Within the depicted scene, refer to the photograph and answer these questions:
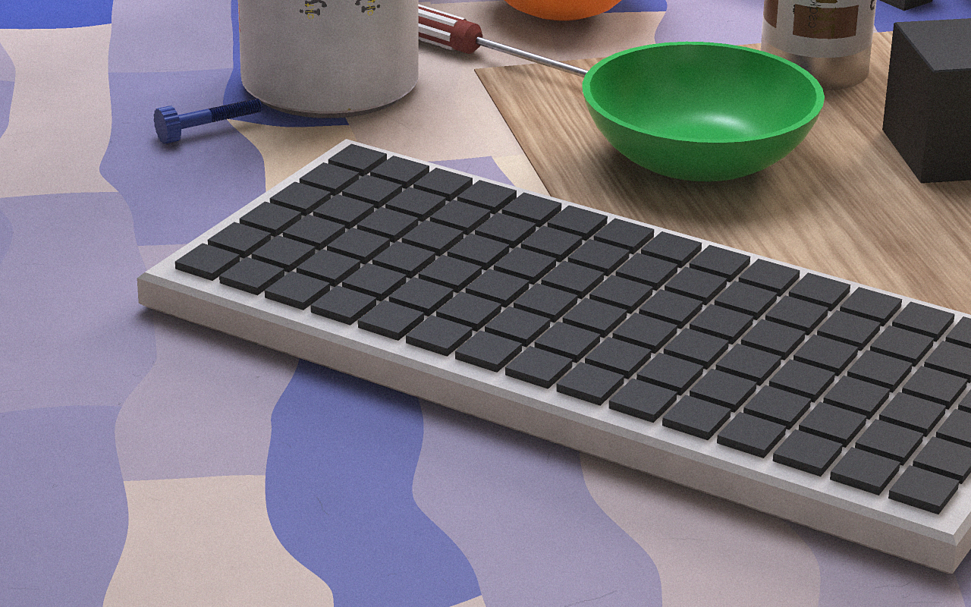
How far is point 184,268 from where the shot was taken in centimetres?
83.3

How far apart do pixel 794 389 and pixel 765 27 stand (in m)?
0.28

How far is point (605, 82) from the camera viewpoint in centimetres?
95.6

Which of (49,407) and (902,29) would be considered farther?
(902,29)

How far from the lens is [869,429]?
74.6cm

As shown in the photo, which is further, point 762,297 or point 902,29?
point 902,29

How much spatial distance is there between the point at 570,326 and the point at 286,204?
5.23 inches

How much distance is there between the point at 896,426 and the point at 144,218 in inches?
12.01

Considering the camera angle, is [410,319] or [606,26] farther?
[606,26]

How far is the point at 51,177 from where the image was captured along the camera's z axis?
3.045 feet

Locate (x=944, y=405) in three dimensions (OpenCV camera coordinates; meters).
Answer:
(0.146, 0.032, 0.763)

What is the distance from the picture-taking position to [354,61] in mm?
964

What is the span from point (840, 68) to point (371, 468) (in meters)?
0.34

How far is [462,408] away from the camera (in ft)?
2.56

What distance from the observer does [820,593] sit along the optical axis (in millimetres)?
702

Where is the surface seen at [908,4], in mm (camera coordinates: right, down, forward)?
(191, -135, 1086)

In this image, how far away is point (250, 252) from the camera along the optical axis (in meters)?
0.84
